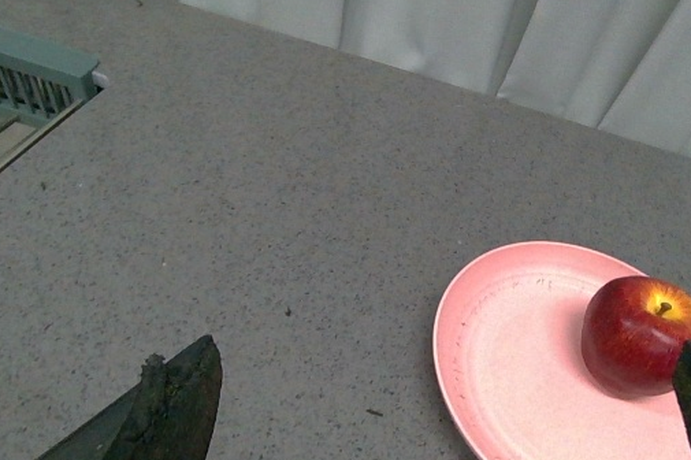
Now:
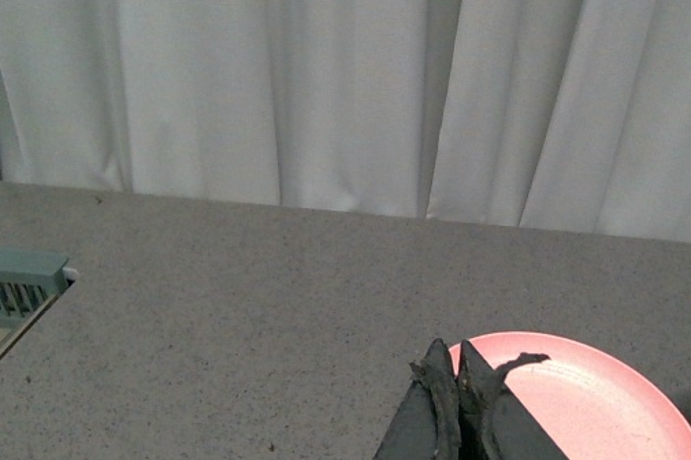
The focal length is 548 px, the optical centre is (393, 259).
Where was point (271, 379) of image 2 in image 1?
[299, 240]
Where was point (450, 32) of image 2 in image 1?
out of view
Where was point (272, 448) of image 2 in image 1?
[289, 313]
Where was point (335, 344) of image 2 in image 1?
[374, 216]
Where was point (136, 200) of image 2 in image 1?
[180, 11]
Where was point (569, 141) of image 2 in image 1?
[688, 39]
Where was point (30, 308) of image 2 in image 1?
[56, 109]
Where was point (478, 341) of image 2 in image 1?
[530, 246]
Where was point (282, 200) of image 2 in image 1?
[341, 44]
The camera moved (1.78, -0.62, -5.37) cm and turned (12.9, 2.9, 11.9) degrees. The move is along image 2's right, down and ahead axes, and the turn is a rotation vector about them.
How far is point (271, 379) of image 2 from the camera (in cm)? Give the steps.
Same point in image 1: (299, 240)
Lens distortion: small
Corrected for the turn = (299, 240) rotated by (-12.9, -2.9, -11.9) degrees = (279, 388)
Shift in y = 388 − 379 = 9 px, too small to triangulate
Estimated depth ≈ 47.7 cm
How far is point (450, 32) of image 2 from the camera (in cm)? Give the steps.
Same point in image 1: out of view, so can't triangulate
Estimated depth ≈ 62.0 cm
